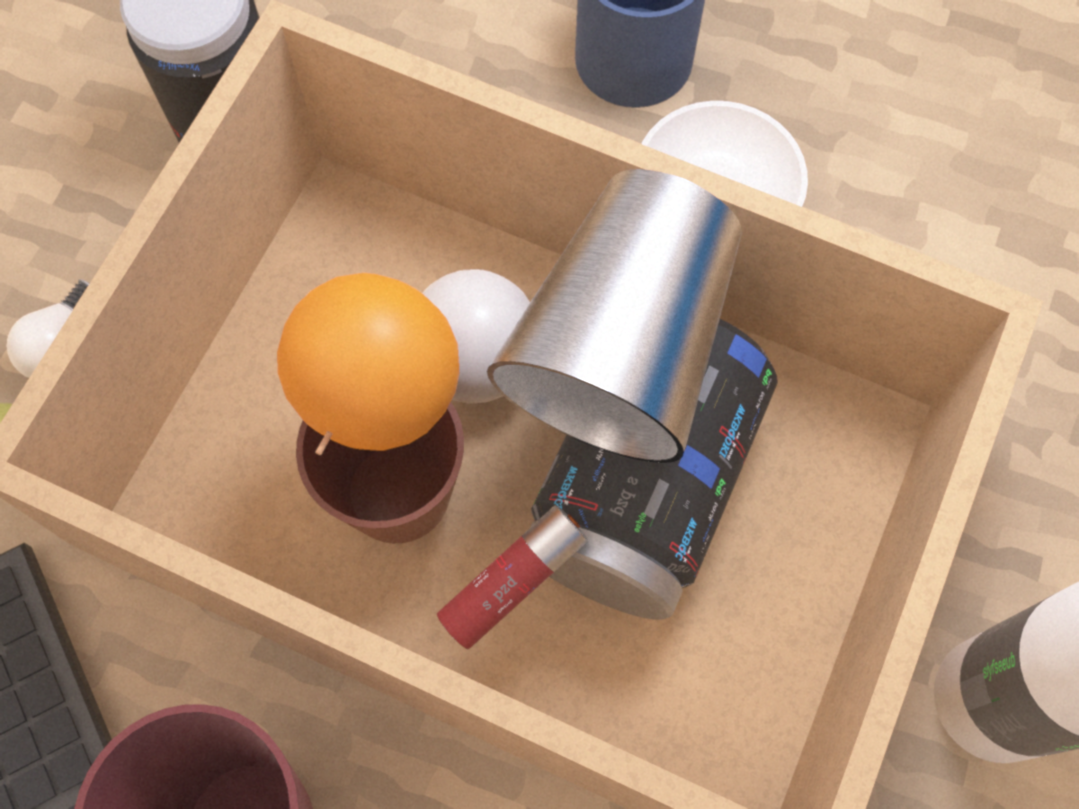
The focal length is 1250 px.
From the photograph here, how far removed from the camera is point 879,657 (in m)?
0.502

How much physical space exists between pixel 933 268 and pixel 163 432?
1.267 ft

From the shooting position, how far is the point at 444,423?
0.586 meters

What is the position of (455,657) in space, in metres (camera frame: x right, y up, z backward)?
(-0.041, -0.122, -0.606)

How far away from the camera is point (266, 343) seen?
26.10 inches

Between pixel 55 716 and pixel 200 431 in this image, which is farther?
pixel 200 431

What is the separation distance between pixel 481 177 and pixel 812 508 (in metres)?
0.237

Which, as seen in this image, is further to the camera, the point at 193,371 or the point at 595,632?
the point at 193,371

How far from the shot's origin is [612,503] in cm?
54.7

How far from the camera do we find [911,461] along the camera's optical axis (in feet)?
2.085

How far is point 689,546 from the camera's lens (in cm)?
55.7

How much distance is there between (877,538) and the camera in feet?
2.055

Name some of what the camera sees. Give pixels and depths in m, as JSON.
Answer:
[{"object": "cup", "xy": [626, 319], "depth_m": 0.489}]

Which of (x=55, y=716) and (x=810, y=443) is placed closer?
(x=55, y=716)

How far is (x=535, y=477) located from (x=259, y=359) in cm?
15.9

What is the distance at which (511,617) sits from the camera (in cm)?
61.3

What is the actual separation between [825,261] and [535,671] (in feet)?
0.778

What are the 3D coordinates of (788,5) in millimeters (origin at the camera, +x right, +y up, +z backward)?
(147, 235, -740)
